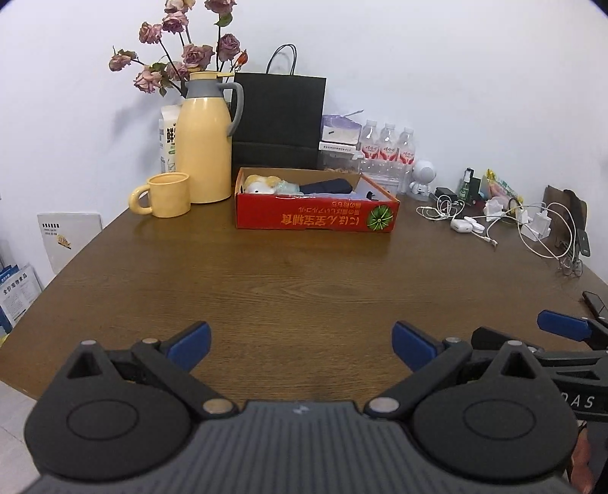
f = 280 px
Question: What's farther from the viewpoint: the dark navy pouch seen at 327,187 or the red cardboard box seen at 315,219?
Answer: The dark navy pouch.

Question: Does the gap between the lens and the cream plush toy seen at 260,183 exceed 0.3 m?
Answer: Yep.

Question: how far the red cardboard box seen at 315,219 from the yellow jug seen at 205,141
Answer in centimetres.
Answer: 29.6 cm.

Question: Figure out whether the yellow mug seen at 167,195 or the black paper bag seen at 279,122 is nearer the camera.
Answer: The yellow mug.

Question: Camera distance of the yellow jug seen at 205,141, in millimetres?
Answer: 555 mm.

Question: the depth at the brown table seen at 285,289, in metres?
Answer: 0.381 m.

